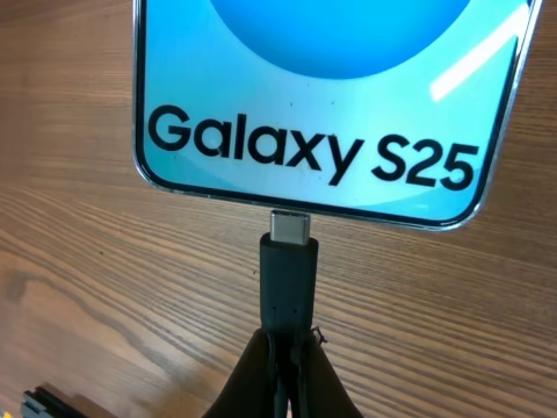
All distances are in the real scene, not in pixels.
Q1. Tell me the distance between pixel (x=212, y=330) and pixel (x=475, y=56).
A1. 33.4cm

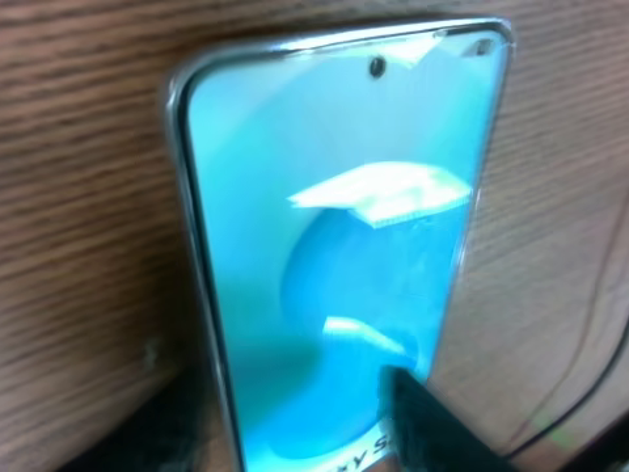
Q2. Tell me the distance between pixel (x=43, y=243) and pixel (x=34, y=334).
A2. 1.9cm

